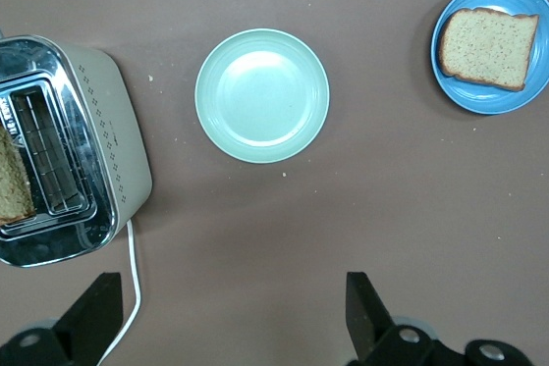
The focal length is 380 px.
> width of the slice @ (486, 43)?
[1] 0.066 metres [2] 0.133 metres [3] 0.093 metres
2
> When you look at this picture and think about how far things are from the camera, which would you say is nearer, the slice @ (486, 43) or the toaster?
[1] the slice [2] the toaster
2
